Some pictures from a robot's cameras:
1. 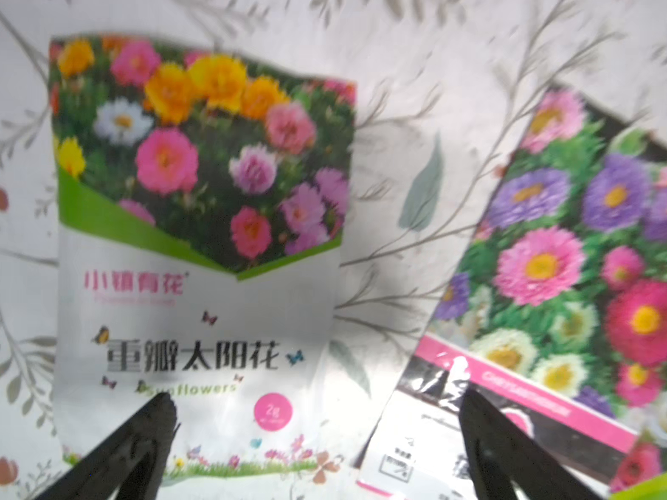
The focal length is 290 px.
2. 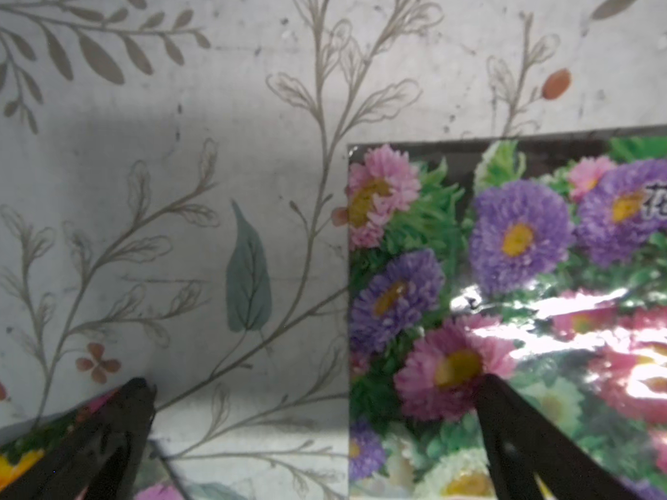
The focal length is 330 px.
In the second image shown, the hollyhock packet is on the right.
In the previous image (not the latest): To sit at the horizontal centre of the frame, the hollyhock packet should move right.
